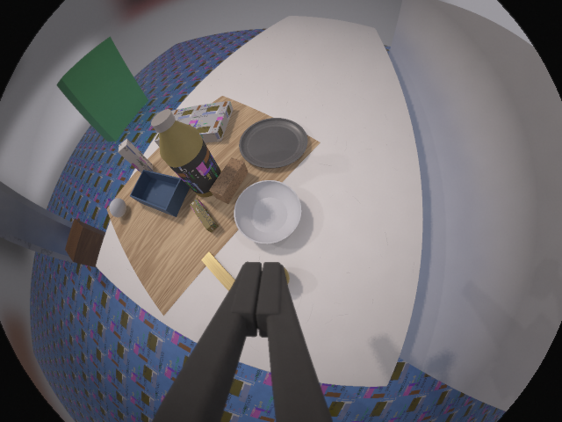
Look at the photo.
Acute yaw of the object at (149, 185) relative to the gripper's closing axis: 17 degrees
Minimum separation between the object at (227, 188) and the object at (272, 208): 2.3 cm
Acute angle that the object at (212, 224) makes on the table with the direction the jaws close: 48 degrees
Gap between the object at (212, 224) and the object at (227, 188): 2.6 cm
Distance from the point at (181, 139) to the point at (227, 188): 11.0 cm
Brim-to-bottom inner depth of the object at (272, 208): 2.0 cm
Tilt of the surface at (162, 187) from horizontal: 0 degrees
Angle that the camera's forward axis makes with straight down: 21 degrees
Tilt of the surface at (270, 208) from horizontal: 0 degrees
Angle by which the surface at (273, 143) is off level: 0 degrees
